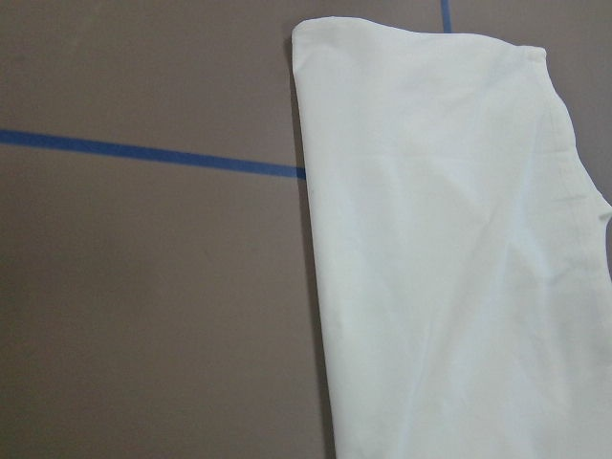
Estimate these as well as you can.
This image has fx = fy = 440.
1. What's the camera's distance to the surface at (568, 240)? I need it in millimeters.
429
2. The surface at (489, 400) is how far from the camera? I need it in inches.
13.9
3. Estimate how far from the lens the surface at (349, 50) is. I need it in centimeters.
38.8
